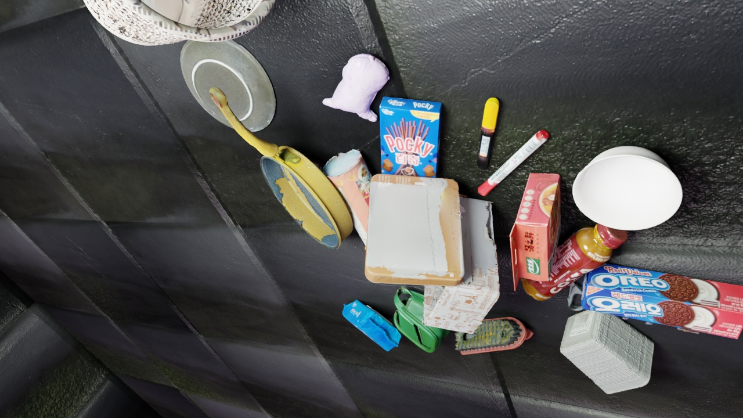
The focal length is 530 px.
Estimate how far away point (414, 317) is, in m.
1.019
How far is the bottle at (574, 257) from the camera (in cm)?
78.3
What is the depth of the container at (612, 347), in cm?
88.0
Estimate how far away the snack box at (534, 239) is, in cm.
73.5
